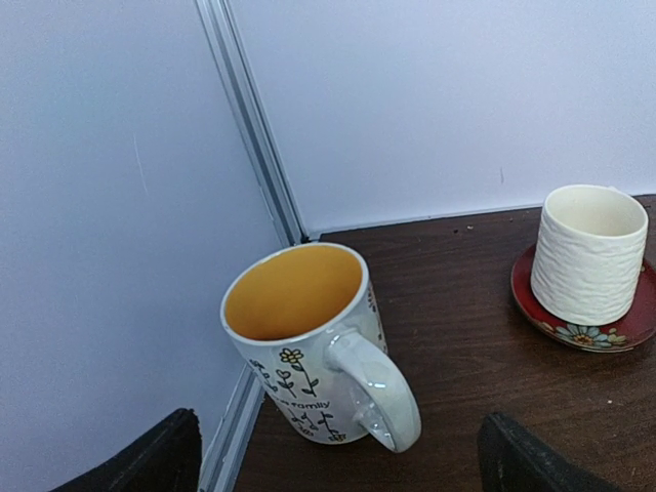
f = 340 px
Q: dist the spot at (333,176) to the spot at (402,170)?
A: 9.6 centimetres
B: 17.5 centimetres
C: 5.2 centimetres
A: A
Q: dist the spot at (596,327) to the spot at (153,331)?
A: 36.0 centimetres
B: 20.8 centimetres
C: 6.9 centimetres
D: 12.0 centimetres
A: A
Q: dist the spot at (440,437) to the spot at (480,21)?
A: 43.2 centimetres
B: 82.7 centimetres
C: 22.5 centimetres
A: A
Q: closer one? the spot at (596,327) / the spot at (402,170)
A: the spot at (596,327)
B: the spot at (402,170)
A: A
Q: Which is closer: the spot at (107,31), the spot at (333,176)?
A: the spot at (333,176)
B: the spot at (107,31)
A: B
Q: Say the depth of the spot at (440,437).
A: 20.9 centimetres
B: 13.5 centimetres
C: 8.7 centimetres
A: A
Q: Is the spot at (153,331) set back farther from the camera than the spot at (480,21)?
A: Yes
B: No
A: B
